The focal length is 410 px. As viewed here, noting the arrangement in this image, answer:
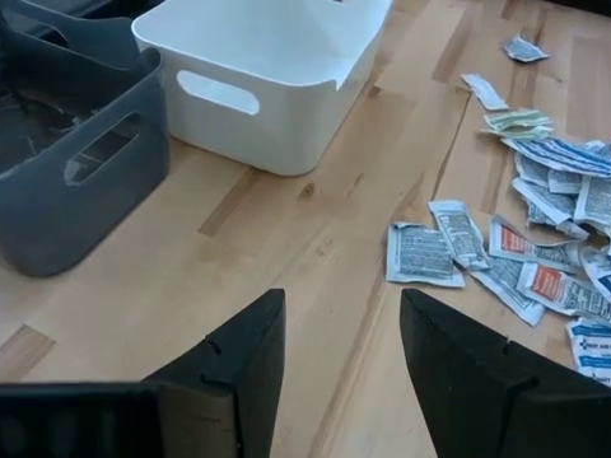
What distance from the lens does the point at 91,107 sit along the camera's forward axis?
0.985ft

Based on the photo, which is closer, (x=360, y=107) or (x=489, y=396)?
(x=489, y=396)

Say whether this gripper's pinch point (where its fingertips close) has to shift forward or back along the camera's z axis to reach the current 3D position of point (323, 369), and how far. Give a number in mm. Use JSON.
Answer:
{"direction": "forward", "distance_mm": 94}

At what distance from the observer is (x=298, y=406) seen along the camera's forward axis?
191 mm

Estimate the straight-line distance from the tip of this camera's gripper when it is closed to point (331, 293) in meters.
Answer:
0.12

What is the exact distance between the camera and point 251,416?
0.07 m

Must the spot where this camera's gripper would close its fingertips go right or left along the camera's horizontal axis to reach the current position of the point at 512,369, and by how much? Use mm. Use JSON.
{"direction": "right", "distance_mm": 22}

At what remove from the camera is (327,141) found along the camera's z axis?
0.993ft

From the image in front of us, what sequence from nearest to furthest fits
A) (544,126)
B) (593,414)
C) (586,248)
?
(593,414) < (586,248) < (544,126)

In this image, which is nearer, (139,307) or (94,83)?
(139,307)

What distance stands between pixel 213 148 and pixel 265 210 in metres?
0.06

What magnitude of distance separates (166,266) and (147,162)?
0.06m

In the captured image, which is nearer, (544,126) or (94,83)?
(94,83)

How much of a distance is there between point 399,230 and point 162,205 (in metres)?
0.15

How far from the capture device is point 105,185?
0.22m

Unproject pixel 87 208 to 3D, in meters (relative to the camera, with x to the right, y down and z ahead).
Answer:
(-0.114, -0.011, 0.215)

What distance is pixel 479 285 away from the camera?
0.25 m

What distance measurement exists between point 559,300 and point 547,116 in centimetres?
21.6

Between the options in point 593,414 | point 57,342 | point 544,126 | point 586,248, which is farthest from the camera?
point 544,126

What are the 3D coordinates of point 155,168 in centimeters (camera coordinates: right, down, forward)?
(-9.3, -3.8, 25.8)

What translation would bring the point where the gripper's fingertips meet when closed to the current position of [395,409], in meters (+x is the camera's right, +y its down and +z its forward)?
(0.033, 0.065, 0.085)

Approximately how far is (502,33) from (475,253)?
365 mm

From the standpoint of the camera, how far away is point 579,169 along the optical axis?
0.29 m

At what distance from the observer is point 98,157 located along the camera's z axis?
0.23 meters

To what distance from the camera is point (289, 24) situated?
0.40 m

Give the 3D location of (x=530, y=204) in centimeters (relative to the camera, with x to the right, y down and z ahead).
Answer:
(15.7, -1.7, 28.7)

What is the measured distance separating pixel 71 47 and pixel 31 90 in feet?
0.23
